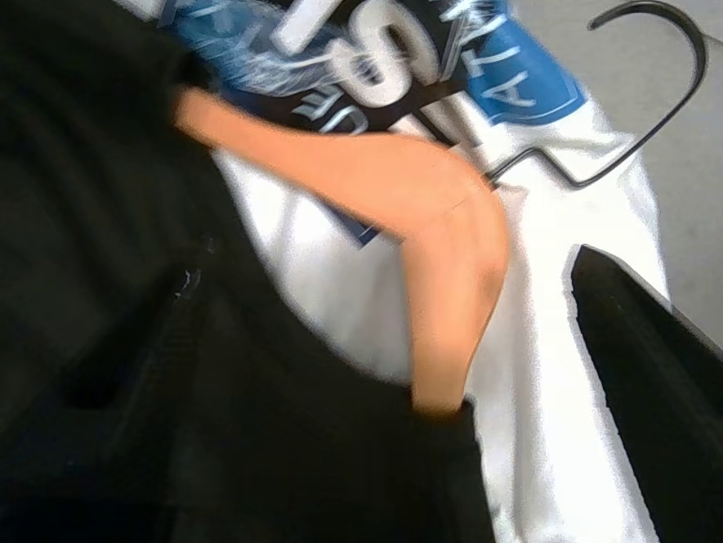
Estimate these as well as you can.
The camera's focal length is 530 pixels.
How far away from the viewer does the white garment near (560,437) sit, in cm? Roughly is fine.
about 25 cm
How far away from the viewer does point (424,434) sit, in cm? Roughly is fine.
about 24 cm
How far away from the viewer does point (432,186) sit, in cm? Roughly is fine.
about 23 cm
How far away from the viewer does point (470,307) sit, in cm? Roughly is fine.
about 23 cm
